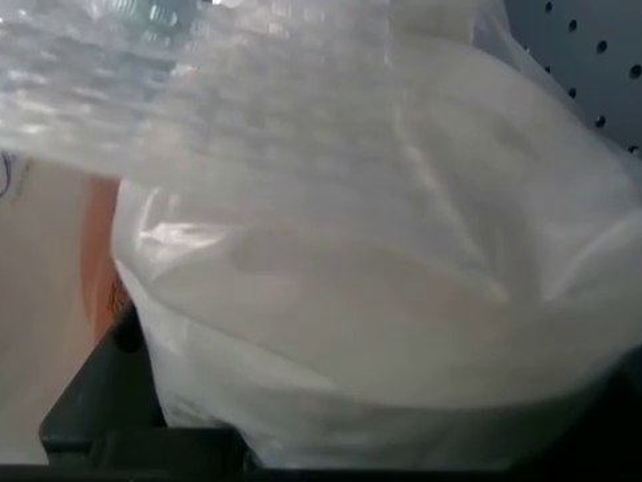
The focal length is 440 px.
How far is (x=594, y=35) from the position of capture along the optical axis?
22.4 cm

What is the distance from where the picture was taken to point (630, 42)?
20.7cm

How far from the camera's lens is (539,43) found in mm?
257

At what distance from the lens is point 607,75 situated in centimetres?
21.8

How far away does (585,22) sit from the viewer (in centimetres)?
22.9

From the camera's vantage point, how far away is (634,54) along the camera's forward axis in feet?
0.672

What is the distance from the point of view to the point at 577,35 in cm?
23.4

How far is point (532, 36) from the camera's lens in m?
0.261

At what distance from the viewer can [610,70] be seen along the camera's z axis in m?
0.216
